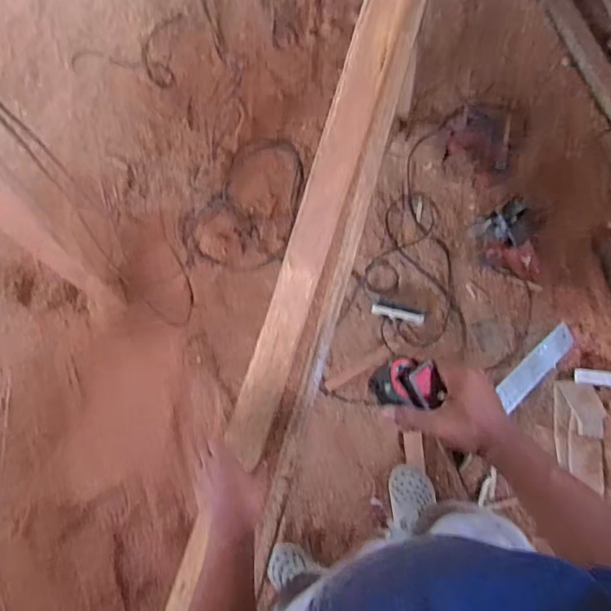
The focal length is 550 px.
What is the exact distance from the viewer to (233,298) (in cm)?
170.3

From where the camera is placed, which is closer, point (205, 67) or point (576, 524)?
point (576, 524)

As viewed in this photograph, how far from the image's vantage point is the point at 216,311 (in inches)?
66.37

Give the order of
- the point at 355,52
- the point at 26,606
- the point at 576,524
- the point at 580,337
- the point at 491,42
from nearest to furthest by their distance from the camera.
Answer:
the point at 576,524
the point at 355,52
the point at 26,606
the point at 580,337
the point at 491,42

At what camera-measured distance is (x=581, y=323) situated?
1669mm

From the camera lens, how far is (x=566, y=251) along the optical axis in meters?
1.769

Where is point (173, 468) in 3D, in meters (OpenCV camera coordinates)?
(-0.372, 0.457, 1.552)

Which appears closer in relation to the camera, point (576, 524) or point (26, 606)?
point (576, 524)

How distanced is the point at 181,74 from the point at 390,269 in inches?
38.50

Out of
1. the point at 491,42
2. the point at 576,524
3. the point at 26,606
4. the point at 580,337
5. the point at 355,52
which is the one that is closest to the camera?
the point at 576,524

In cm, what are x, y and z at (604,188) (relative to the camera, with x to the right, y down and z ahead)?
(96.0, -37.5, 177.6)

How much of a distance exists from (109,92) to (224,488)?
1577mm

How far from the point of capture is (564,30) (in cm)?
192.6

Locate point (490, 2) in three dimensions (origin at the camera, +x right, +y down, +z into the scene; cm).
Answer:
(65.8, -108.2, 196.8)

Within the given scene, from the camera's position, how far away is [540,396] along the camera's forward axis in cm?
160.1

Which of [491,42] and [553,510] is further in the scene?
[491,42]

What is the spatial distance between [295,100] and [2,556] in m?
1.630

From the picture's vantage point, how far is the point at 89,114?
1839 millimetres

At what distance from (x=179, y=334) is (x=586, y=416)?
3.945ft

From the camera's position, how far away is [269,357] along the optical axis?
2.852 ft

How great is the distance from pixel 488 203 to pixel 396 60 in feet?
2.896

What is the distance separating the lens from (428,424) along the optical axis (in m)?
0.625

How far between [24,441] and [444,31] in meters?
1.892
